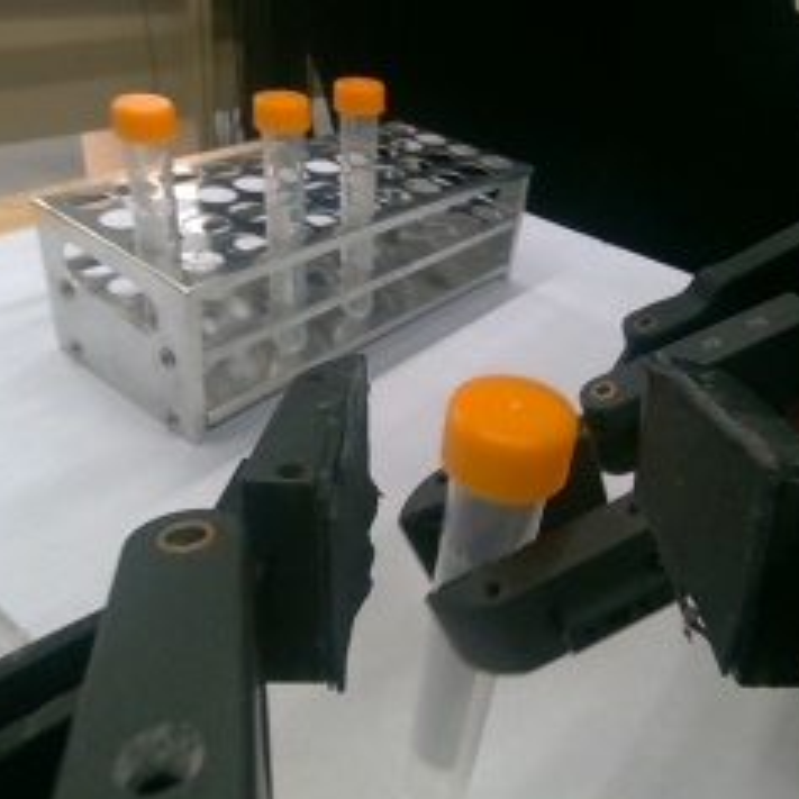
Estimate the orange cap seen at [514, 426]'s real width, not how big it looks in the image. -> approx. 2.0 centimeters
